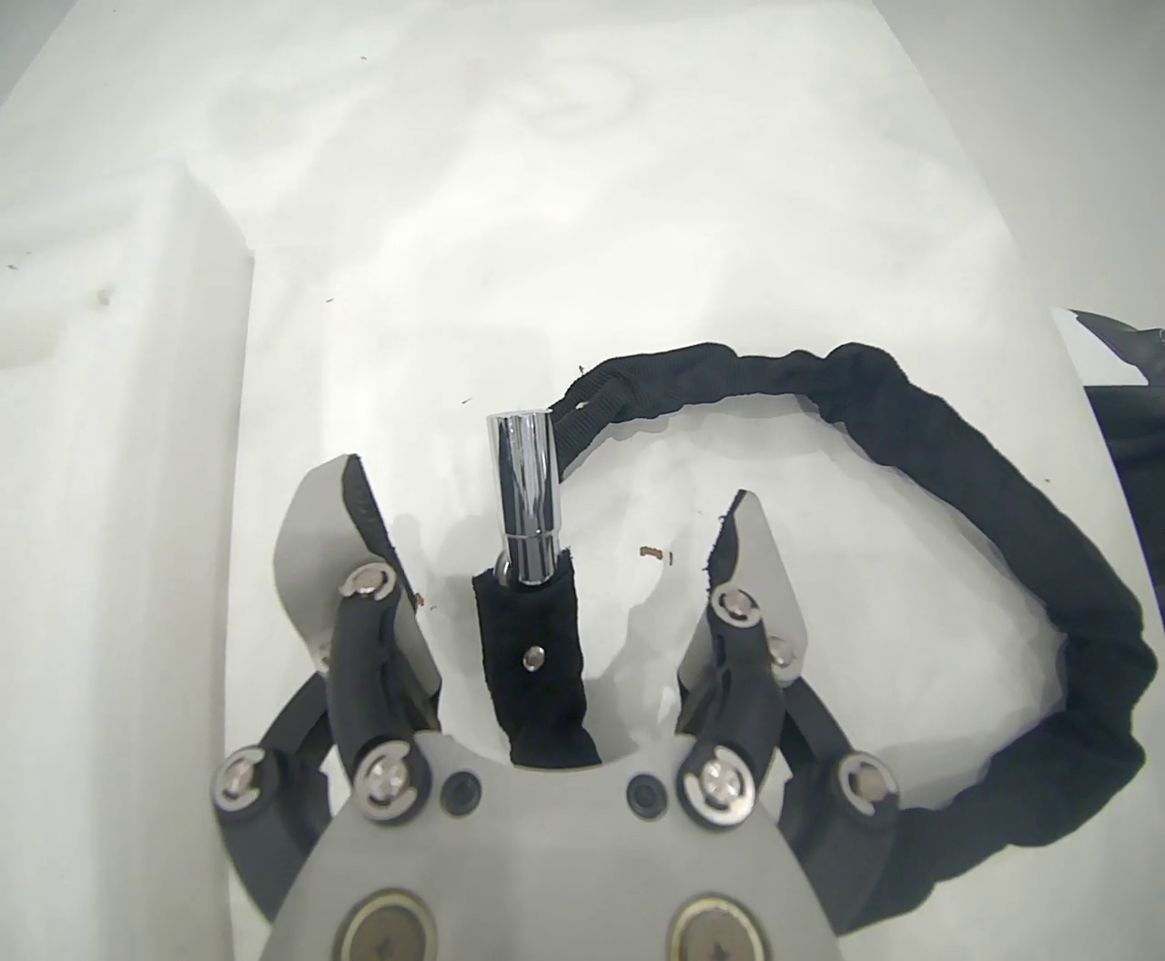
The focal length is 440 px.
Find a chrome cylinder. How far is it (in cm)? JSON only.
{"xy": [523, 455], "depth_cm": 11.3}
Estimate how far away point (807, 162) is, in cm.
21.3
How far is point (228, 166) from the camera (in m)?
0.21
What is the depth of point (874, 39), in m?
0.25
